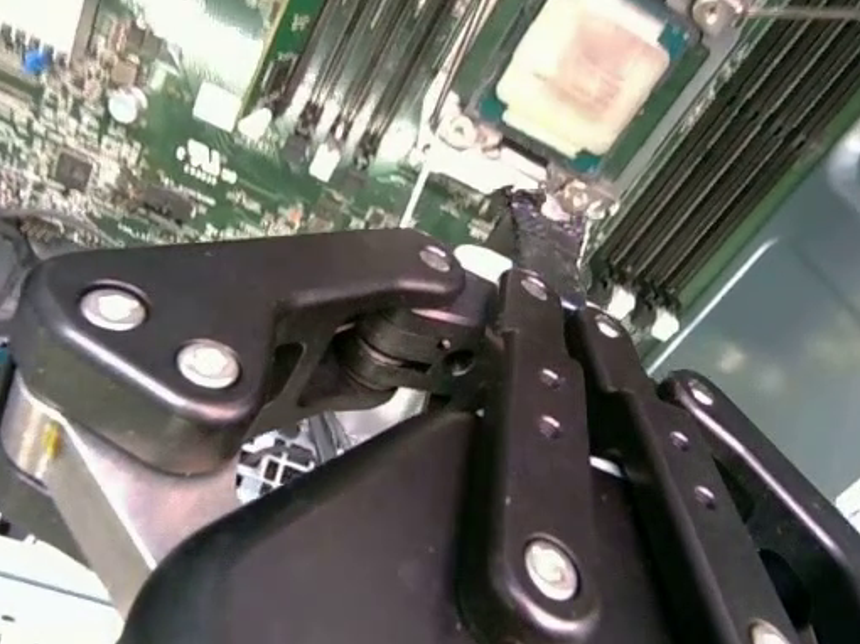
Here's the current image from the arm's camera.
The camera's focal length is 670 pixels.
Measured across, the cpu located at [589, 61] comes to 4.3 centimetres.
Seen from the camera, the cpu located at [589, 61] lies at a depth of 20.1 centimetres.
